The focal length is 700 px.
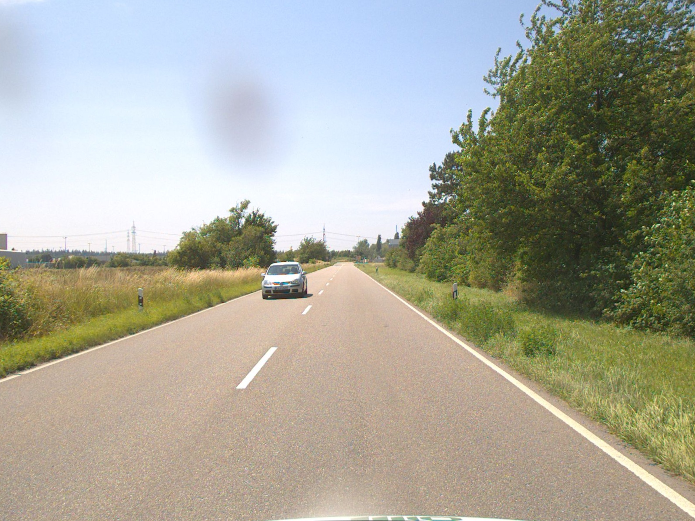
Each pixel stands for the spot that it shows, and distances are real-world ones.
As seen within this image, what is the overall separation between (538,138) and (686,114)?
6.17 meters

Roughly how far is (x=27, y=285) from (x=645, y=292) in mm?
15026

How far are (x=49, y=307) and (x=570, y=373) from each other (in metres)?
11.6

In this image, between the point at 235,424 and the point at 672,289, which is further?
the point at 672,289

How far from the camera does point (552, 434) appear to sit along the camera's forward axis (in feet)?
21.1

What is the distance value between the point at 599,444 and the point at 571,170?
15.6m

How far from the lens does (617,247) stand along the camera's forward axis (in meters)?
20.3

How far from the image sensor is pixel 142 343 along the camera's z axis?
46.7 feet

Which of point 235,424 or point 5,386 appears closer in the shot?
point 235,424

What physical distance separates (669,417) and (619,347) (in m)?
6.58

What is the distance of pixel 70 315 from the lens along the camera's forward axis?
18.2 m

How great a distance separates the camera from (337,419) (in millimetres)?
6811

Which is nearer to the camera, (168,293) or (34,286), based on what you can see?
(34,286)

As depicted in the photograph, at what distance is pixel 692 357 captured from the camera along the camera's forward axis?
1103 cm

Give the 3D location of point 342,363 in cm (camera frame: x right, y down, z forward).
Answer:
(-8, 148, 1061)

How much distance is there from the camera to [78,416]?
24.0 ft

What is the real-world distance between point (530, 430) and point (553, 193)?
1478cm

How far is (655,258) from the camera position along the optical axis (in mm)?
16264

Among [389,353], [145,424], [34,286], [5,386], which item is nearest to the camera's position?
[145,424]

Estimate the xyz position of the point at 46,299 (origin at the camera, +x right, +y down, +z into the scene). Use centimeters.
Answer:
(-699, 87, 1650)

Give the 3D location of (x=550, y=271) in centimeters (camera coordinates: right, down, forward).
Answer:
(746, 37, 2560)

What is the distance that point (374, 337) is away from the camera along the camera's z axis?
14271mm

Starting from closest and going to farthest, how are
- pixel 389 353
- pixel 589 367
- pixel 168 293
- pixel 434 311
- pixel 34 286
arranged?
1. pixel 589 367
2. pixel 389 353
3. pixel 34 286
4. pixel 434 311
5. pixel 168 293
